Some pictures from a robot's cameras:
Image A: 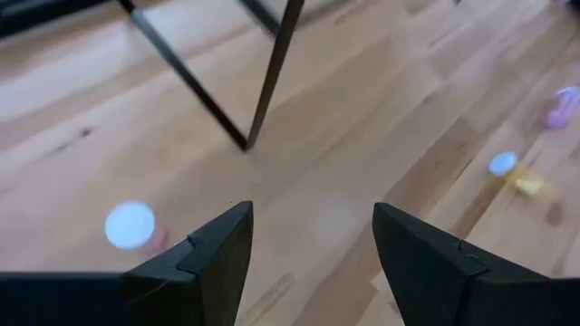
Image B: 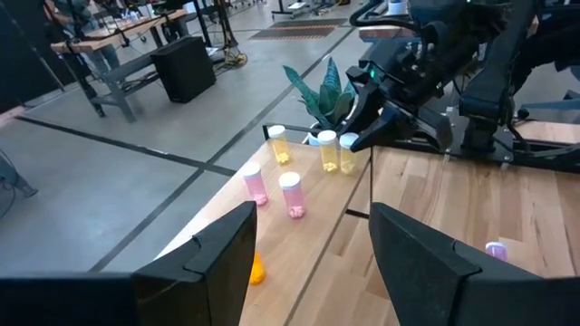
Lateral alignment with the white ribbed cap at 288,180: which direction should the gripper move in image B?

left

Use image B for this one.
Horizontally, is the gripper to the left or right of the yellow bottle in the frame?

left

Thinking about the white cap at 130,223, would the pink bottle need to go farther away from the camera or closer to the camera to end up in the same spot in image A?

closer

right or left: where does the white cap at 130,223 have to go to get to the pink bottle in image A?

right

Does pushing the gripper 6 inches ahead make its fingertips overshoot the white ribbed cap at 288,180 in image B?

no

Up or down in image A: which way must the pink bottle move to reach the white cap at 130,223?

down

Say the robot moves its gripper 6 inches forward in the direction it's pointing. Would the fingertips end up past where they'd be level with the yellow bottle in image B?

no

